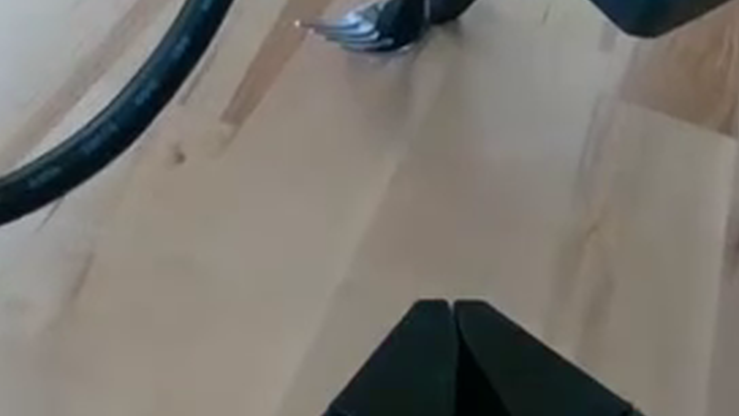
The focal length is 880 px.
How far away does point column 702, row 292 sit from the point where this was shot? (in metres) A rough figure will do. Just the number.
0.23

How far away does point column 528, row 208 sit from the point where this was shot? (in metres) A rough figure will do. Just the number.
0.24

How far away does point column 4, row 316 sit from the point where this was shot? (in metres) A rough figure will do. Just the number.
0.20

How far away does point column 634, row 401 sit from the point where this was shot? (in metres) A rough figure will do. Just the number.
0.21

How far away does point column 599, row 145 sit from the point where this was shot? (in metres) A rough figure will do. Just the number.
0.26

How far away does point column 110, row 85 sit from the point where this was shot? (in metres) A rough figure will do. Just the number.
0.25

